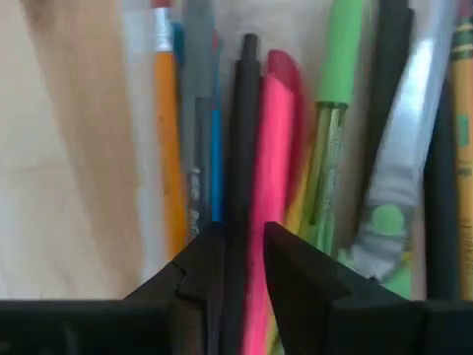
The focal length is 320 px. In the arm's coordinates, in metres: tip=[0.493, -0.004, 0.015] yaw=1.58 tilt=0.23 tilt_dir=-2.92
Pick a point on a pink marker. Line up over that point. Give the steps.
Pink marker: at (276, 148)
Going straight down, the gripper lands at: (242, 232)
Gap right in the picture: about 0.010 m
Gap up in the picture: about 0.029 m
Picture right, in the arm's axes = (cos(yaw), sin(yaw)) = (cos(1.58), sin(1.58)) = (-0.009, 1.000)
Picture up, in the arm's axes = (-sin(yaw), cos(yaw)) = (-1.000, -0.009)
Move = gap right * picture right + gap up * picture up = 0.010 * (-0.009, 1.000) + 0.029 * (-1.000, -0.009) = (-0.029, 0.010) m
Goal = tip + move = (0.493, -0.004) + (-0.029, 0.010) = (0.464, 0.006) m
Distance to move = sqrt((-0.029)^2 + 0.010^2) = 0.031 m
Lined up to begin with (within 0.02 m)? 0.031 >= 0.02, so no
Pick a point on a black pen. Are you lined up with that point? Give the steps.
Black pen: at (244, 138)
Going straight down, the gripper lands at: (242, 232)
Gap right in the picture: about -0.001 m
Gap up in the picture: about 0.032 m
Picture right, in the arm's axes = (cos(yaw), sin(yaw)) = (cos(1.58), sin(1.58)) = (-0.009, 1.000)
Picture up, in the arm's axes = (-sin(yaw), cos(yaw)) = (-1.000, -0.009)
Move = gap right * picture right + gap up * picture up = -0.001 * (-0.009, 1.000) + 0.032 * (-1.000, -0.009) = (-0.032, -0.001) m
Goal = tip + move = (0.493, -0.004) + (-0.032, -0.001) = (0.461, -0.005) m
Distance to move = sqrt((-0.032)^2 + (-0.001)^2) = 0.032 m
Lined up (within 0.02 m)? 0.032 >= 0.02, so no
